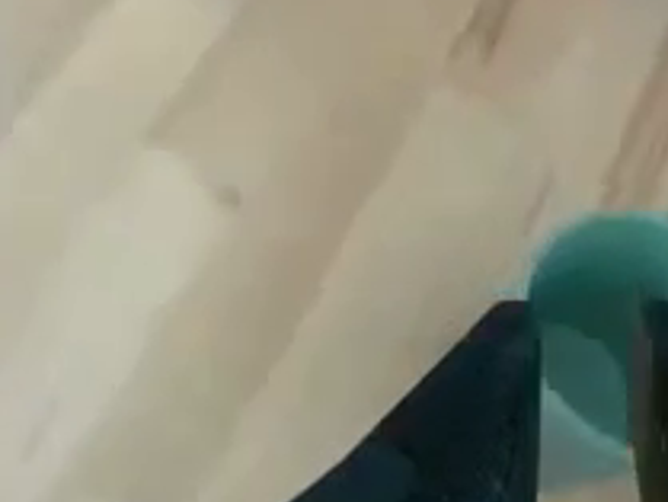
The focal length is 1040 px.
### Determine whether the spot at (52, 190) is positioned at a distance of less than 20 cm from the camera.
no

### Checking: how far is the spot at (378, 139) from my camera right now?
Close to 47.8 cm.

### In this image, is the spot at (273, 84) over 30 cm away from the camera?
yes

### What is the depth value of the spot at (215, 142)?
It's roughly 46.4 cm from the lens.

